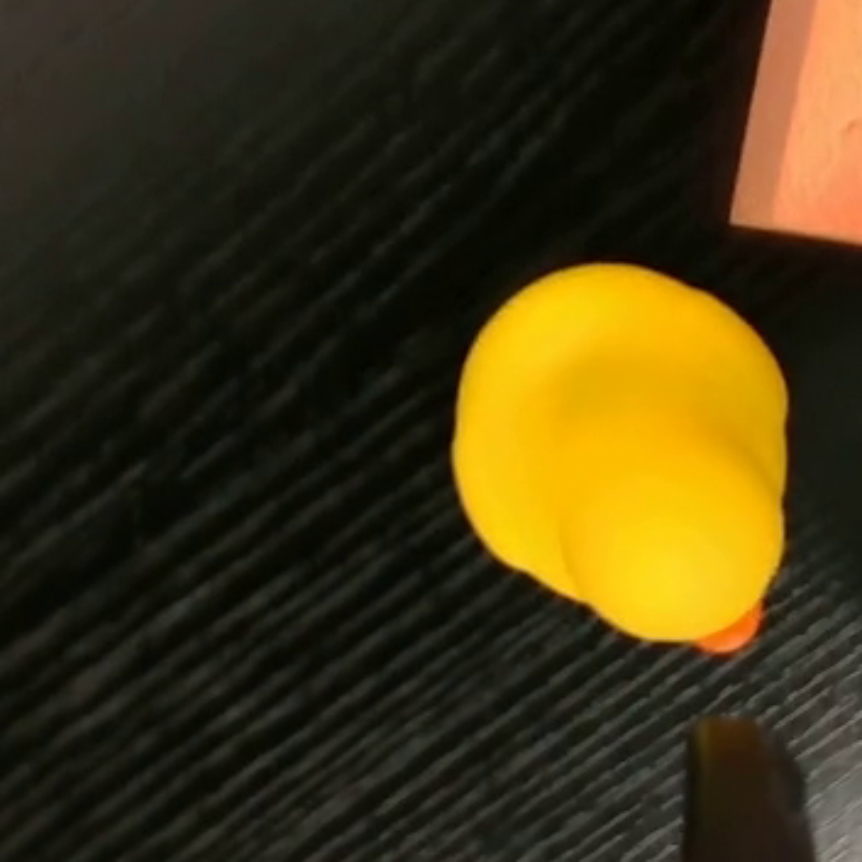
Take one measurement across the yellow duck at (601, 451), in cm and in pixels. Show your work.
Real size ≈ 4.6 cm
Endpoints: (452, 445), (784, 460)
Apparent size = √((784 - 452)² + (460 - 445)²) = 332 px
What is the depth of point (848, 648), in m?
0.235
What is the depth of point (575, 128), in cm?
22.6
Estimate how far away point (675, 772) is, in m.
0.234
